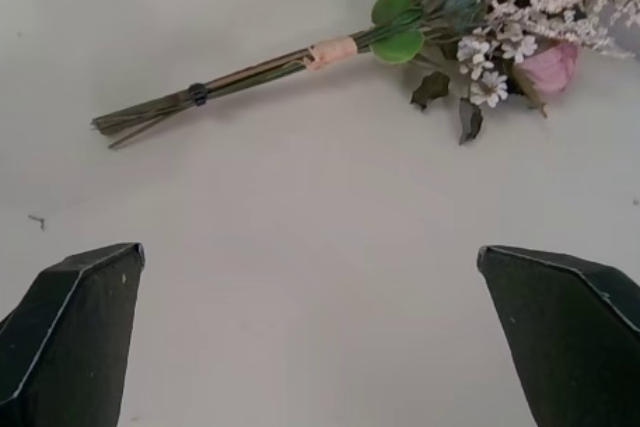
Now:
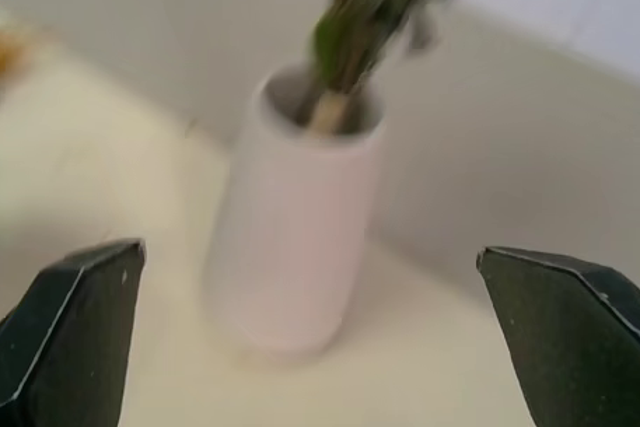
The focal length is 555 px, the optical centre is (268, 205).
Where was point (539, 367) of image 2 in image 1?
on the gripper
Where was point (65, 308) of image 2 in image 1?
on the gripper
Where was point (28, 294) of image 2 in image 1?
on the gripper
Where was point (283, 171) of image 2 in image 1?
out of view
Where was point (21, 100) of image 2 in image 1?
out of view
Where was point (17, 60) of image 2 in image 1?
out of view
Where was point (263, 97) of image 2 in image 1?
out of view
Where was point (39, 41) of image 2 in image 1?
out of view
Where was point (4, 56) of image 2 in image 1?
out of view
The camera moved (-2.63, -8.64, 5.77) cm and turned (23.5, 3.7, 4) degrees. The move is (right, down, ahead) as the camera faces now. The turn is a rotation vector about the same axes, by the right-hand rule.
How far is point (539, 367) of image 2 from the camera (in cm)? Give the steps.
In image 1: it moves with the camera, so can't triangulate
Depth ≈ 8.4 cm
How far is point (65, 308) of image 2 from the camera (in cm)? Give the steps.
In image 1: it moves with the camera, so can't triangulate
Depth ≈ 6.8 cm
